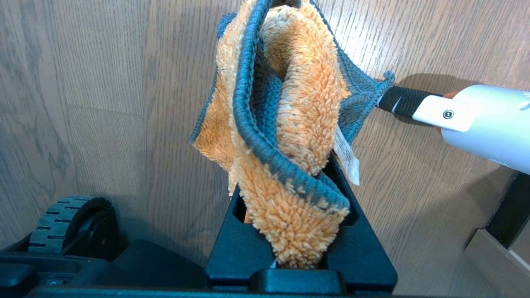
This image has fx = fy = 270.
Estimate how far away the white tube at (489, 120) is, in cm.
27.8
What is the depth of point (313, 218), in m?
0.07
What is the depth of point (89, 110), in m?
0.44
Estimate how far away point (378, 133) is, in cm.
42.3
